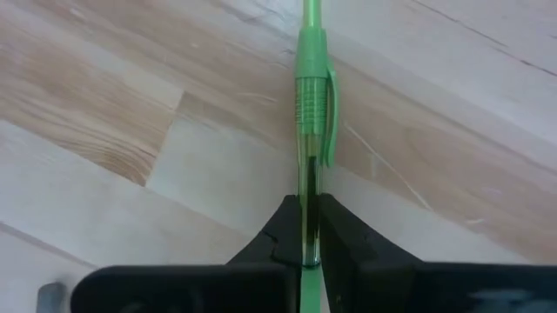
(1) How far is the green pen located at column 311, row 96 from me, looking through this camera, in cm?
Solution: 9.6 cm.
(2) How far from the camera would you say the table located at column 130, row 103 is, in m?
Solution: 0.112 m.
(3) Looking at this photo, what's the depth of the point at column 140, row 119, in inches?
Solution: 4.4 in.
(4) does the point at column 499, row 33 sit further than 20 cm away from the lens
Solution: Nope.
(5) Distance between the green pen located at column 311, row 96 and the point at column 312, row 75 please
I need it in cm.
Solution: 0.7 cm.
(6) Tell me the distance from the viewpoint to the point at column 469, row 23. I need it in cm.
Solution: 10.2 cm.
